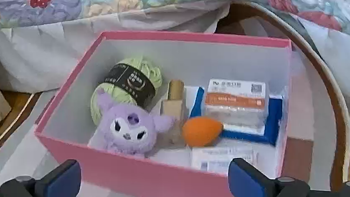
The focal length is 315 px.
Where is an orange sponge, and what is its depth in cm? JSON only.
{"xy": [201, 131], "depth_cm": 38.6}
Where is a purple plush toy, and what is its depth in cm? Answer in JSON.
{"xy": [130, 129], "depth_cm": 39.0}
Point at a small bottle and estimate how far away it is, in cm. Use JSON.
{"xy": [174, 104], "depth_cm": 43.4}
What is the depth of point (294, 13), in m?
0.35
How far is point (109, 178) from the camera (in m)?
0.37
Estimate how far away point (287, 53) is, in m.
0.37
